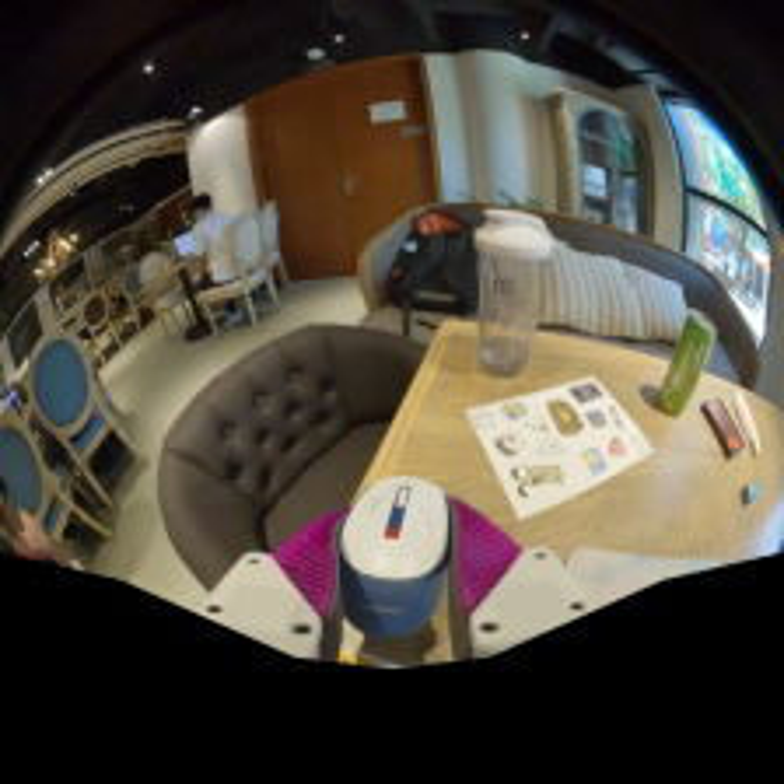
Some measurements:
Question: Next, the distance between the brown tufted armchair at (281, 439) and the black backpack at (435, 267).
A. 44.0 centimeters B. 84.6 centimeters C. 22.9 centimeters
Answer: B

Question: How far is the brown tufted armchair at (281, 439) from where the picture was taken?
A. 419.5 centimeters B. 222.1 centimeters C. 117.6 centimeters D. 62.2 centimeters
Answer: D

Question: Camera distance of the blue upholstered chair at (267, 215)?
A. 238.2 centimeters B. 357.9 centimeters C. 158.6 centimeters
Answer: A

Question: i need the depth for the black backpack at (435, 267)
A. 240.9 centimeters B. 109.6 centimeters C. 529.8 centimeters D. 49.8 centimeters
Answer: B

